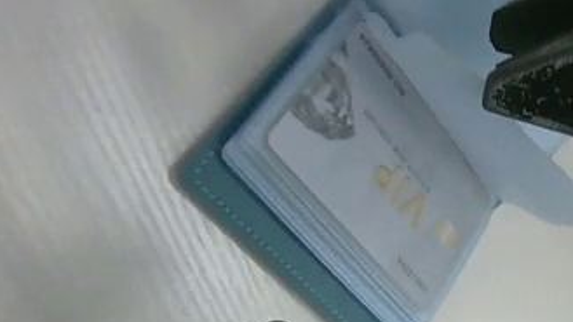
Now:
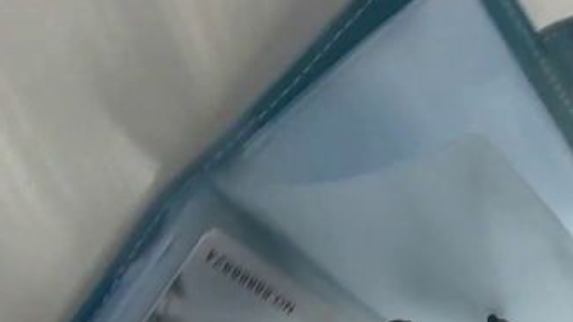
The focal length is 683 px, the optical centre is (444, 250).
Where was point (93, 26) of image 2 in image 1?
out of view
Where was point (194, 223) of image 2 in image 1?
[352, 16]
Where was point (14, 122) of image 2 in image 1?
out of view
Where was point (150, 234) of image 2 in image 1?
[328, 18]
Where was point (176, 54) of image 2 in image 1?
out of view
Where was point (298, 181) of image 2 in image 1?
[412, 3]
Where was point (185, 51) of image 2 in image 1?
out of view
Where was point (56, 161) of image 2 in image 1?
out of view
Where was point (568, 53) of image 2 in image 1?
out of view
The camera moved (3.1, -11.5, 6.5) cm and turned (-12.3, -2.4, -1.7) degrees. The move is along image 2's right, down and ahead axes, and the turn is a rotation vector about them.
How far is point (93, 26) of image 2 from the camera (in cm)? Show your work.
In image 1: out of view, so can't triangulate
Depth by eye ≈ 11.9 cm
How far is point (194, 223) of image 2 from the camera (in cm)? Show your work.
In image 1: (352, 16)
Lens distortion: small
With the camera's turn undone = (352, 16) rotated by (12.3, 2.4, 1.7) degrees = (383, -165)
Shift in y = -165 - 223 = -388 px
Pixels from centre = -165 - 250 = -415 px
Depth = (focal length * move down - pixels from centre * move ahead) / shift = (683 * (-11.5) - (-415) * 6.5) / (-388) = (-7854.5 - (-2697.5)) / (-388) = -5157 / (-388) = 13.3 cm
